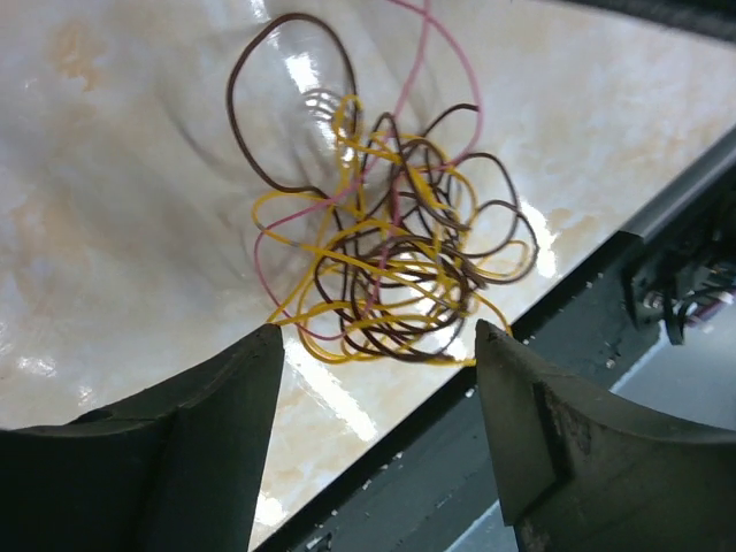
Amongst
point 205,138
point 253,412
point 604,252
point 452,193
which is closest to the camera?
point 253,412

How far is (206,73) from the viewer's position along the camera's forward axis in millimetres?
132

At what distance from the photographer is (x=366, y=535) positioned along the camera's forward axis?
0.863 ft

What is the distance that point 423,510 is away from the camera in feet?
0.920

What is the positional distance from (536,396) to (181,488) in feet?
0.219

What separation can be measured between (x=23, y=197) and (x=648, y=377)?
0.425 metres

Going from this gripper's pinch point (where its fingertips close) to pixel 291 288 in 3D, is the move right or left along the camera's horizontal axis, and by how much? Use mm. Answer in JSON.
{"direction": "left", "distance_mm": 33}

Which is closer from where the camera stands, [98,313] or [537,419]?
[537,419]

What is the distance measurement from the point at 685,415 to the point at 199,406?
20.97 inches

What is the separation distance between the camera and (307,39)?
0.142 metres

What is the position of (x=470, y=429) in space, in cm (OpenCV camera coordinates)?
(5.9, 9.3, 27.4)

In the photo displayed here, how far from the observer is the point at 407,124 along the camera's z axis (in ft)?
0.564

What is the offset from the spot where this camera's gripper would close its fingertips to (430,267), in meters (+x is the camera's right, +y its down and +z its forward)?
(0.023, -0.023, 0.039)

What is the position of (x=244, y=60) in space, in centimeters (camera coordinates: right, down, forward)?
(-3.9, -6.6, 13.5)

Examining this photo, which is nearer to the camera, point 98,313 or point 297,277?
point 98,313

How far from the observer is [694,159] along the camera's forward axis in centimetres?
28.3

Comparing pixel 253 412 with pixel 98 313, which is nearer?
pixel 253 412

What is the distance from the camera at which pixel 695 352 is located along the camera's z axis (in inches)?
15.80

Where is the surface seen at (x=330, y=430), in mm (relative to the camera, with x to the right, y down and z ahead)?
(-21, 75, 219)

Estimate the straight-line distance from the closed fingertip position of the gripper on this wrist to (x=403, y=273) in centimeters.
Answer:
4.4

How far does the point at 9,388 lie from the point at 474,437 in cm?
23.4

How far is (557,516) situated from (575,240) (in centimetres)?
20.4

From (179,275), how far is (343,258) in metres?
0.058

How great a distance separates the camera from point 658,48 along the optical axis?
225 millimetres

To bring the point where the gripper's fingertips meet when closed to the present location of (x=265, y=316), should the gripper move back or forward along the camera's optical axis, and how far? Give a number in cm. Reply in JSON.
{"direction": "forward", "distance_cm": 2.6}

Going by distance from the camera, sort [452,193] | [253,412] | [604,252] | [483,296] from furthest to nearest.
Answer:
[604,252] > [483,296] > [452,193] > [253,412]

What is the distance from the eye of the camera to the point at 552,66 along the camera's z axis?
195 millimetres
